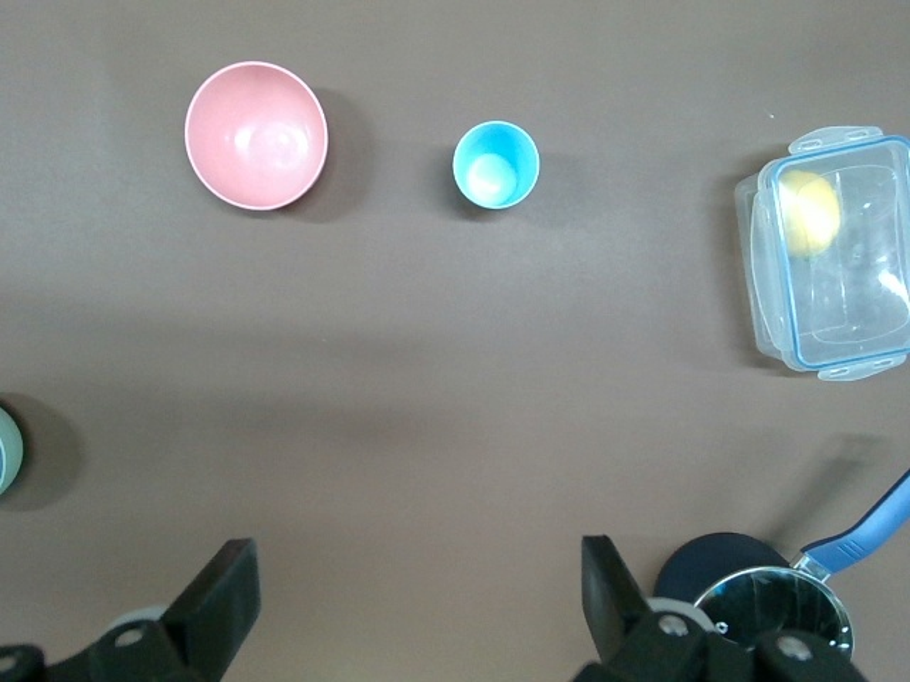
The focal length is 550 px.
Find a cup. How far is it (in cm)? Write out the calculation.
Position in the image: (498, 159)
Endpoints: (496, 121), (496, 208)
Size in pixels = 208 − 121 = 87 px
Physical size ≈ 8.4 cm
Distance from the camera = focal length × physical size ÷ size in pixels = 550 × 8.4 ÷ 87 = 53.1 cm
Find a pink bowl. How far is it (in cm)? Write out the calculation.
Position in the image: (258, 131)
Endpoints: (256, 61), (256, 209)
Size in pixels = 209 − 61 = 148 px
Physical size ≈ 13.8 cm
Distance from the camera = focal length × physical size ÷ size in pixels = 550 × 13.8 ÷ 148 = 51.3 cm
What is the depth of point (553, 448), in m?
0.599
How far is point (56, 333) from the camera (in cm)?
58.9
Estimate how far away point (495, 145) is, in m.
0.536
